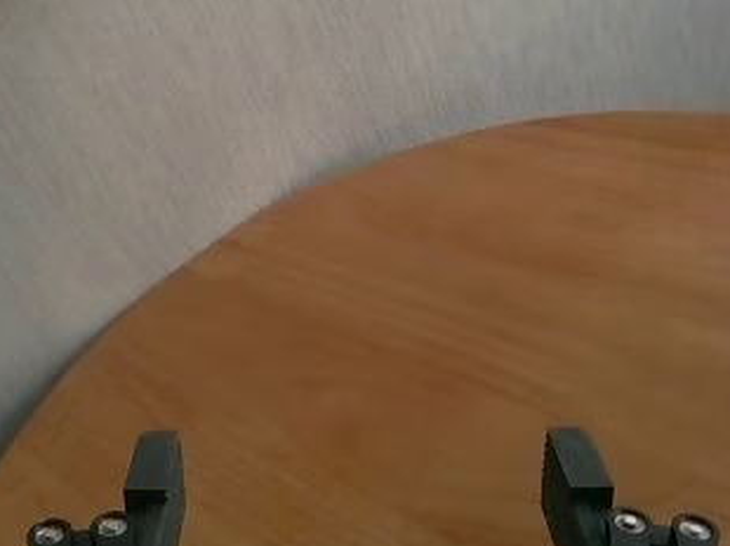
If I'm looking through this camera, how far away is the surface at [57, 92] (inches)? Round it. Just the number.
20
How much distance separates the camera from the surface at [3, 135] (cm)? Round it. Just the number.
51
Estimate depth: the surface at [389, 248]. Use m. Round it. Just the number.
0.56
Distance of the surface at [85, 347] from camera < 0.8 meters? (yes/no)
Yes.
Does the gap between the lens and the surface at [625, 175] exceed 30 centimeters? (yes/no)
Yes.
